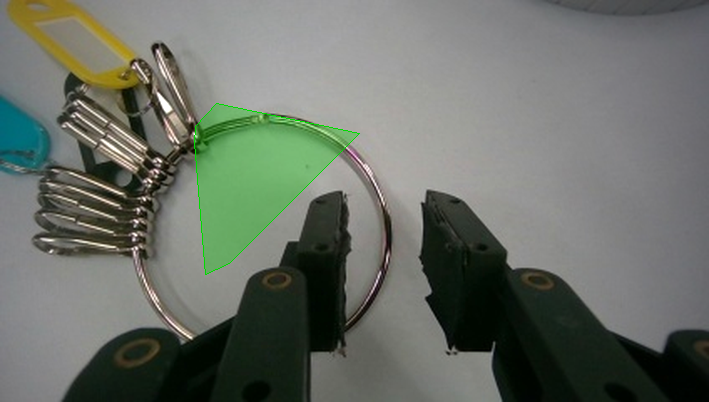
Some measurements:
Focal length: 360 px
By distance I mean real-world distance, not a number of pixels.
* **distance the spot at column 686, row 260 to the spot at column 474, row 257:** 11.1 cm
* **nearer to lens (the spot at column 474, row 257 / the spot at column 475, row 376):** The spot at column 474, row 257
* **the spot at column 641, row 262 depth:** 12.8 cm
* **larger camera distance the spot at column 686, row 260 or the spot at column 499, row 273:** The spot at column 686, row 260
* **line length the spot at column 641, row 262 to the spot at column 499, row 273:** 9.2 cm
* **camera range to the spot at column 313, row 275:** 7.2 cm
